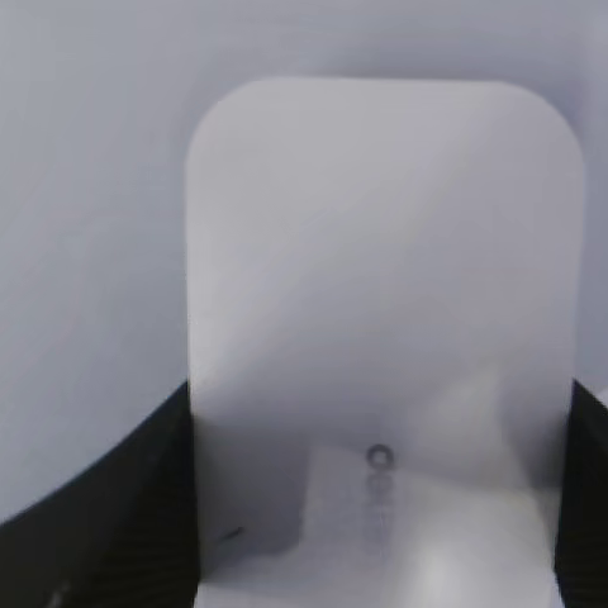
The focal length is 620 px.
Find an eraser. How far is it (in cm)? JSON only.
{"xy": [383, 305], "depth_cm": 10.4}
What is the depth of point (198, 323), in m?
0.10
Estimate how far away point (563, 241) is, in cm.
10.2
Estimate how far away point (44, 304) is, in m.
0.14
